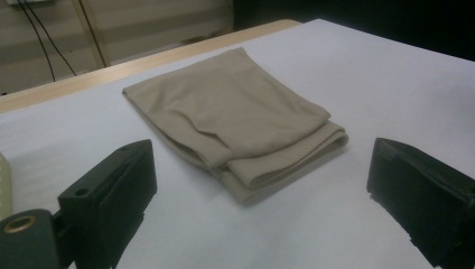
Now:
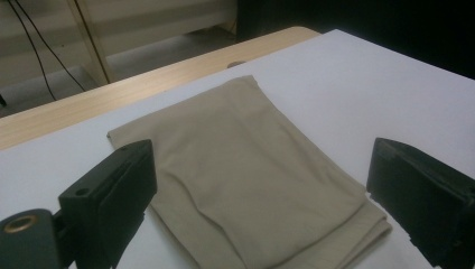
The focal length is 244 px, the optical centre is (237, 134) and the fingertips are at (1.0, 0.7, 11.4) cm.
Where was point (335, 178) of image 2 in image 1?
[305, 107]
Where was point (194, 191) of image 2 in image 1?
[195, 120]
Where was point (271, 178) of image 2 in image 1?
[255, 111]
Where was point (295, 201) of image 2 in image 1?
[273, 122]
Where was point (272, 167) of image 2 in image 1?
[256, 104]
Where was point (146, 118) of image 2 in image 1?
[154, 78]
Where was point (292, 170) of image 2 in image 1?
[272, 106]
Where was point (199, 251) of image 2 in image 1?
[198, 147]
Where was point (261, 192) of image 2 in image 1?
[247, 119]
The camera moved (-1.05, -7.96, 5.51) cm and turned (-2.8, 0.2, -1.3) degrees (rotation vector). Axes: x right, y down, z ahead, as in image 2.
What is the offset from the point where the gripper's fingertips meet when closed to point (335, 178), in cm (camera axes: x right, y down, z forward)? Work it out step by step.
Match in image 1: (305, 107)
Lens distortion: small
With the camera's turn undone = (305, 107) rotated by (2.8, -0.2, 1.3) degrees = (305, 96)
Disparity in y = 96 - 178 = -82 px
Pixels from centre = 96 - 134 = -38 px
Depth = (focal length * move down - pixels from centre * move ahead) / disparity = (244 * (-7.96) - (-38) * 5.51) / (-82) = (-1942.24 - (-209.38)) / (-82) = -1732.86 / (-82) = 21.1 cm
Right of the camera = (x - centre x) * depth / focal length = (335 - 237) * 21.1 / 244 = 8.5 cm
Down from the camera = (y - centre y) * depth / focal length = (178 - 134) * 21.1 / 244 = 3.8 cm
Offset = (right, down, depth) - fingertips = (8.5, 3.8, 21.1) - (1.0, 0.7, 11.4) = (7.5, 3.1, 9.7) cm
Between the fingers? no
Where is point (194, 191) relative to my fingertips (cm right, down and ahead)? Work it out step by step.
Match in image 1: (195, 120)
Lens distortion: small
With the camera's turn undone = (195, 120) rotated by (2.8, -0.2, 1.3) degrees = (194, 107)
Disparity in y = 107 - 191 = -84 px
Pixels from centre = 107 - 134 = -27 px
Depth = (focal length * move down - pixels from centre * move ahead) / disparity = (244 * (-7.96) - (-27) * 5.51) / (-84) = (-1942.24 - (-148.77)) / (-84) = -1793.47 / (-84) = 21.4 cm
Right of the camera = (x - centre x) * depth / focal length = (194 - 237) * 21.4 / 244 = -3.8 cm
Down from the camera = (y - centre y) * depth / focal length = (191 - 134) * 21.4 / 244 = 5.0 cm
Offset = (right, down, depth) - fingertips = (-3.8, 5.0, 21.4) - (1.0, 0.7, 11.4) = (-4.8, 4.3, 10.0) cm
Between the fingers? no
